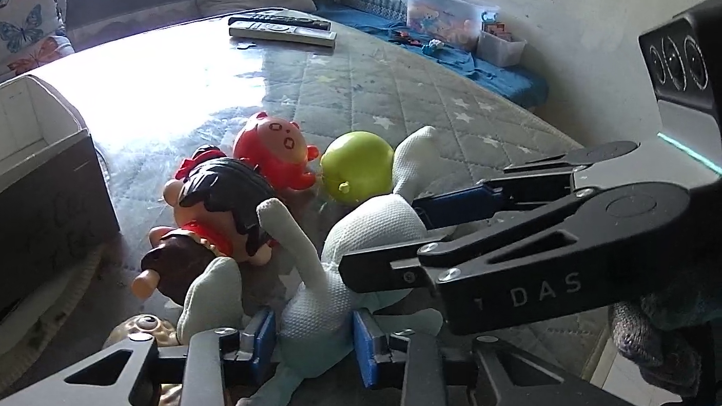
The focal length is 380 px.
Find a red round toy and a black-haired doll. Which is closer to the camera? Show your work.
Red round toy: at (273, 151), depth: about 22.5 cm
Black-haired doll: at (219, 202), depth: about 17.7 cm
Depths: 17.7 < 22.5
Closer: black-haired doll
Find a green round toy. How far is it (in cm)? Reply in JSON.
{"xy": [355, 166], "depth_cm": 22.4}
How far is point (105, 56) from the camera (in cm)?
44.6
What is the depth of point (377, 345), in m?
0.106
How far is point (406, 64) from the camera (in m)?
0.482
